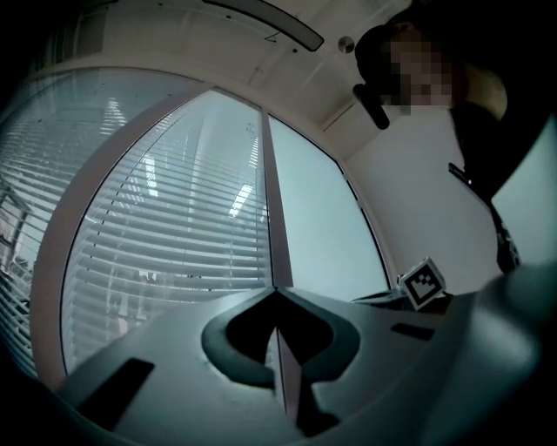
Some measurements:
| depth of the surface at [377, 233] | 0.884 meters. |
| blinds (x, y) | [173, 227] |
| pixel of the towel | Not in the image. |
